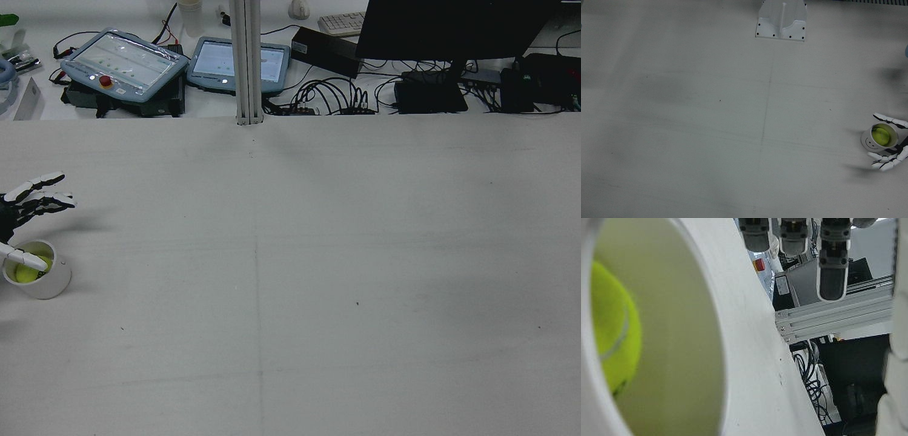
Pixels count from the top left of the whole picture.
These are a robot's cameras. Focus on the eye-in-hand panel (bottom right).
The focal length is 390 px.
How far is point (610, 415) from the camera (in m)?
0.10
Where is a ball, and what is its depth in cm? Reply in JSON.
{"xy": [612, 334], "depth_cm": 15.2}
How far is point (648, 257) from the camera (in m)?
0.17
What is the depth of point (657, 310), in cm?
17.8
